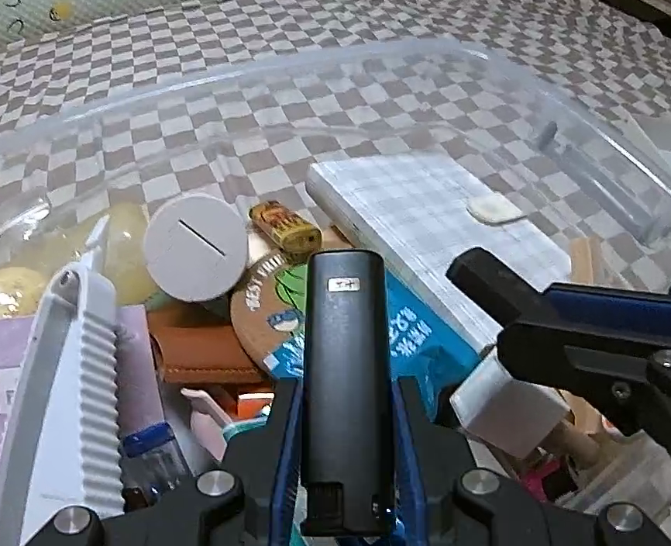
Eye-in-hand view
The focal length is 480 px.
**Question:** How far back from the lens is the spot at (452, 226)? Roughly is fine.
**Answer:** Approximately 10 inches

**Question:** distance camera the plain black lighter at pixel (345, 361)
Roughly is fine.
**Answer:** Approximately 5 inches

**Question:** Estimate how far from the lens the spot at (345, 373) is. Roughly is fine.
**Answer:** Approximately 4 inches

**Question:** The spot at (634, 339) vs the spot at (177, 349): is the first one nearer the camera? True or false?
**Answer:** True

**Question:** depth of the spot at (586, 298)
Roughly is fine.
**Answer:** Approximately 5 inches

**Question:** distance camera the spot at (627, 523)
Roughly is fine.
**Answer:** Approximately 2 inches

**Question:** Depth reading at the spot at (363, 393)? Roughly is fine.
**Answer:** Approximately 4 inches

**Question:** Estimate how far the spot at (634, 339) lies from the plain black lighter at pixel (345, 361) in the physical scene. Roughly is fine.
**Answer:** Approximately 3 inches

